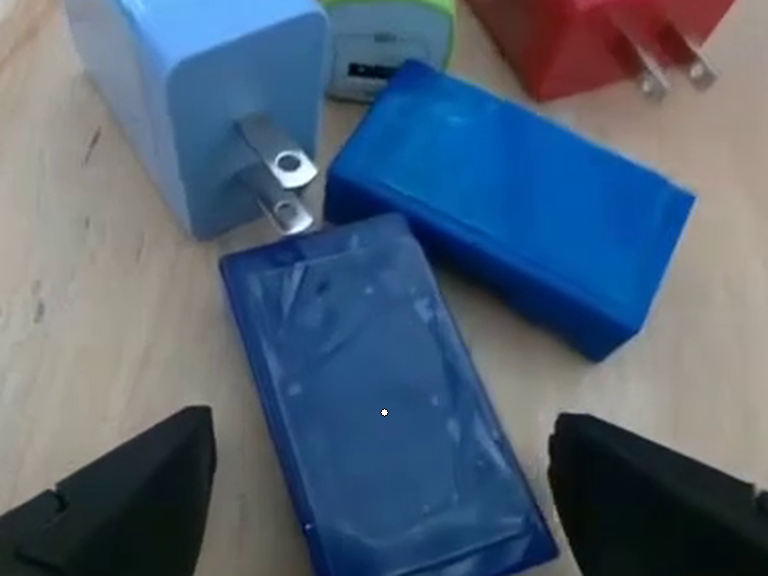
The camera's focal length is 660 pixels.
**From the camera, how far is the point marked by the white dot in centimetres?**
10 centimetres, roughly.

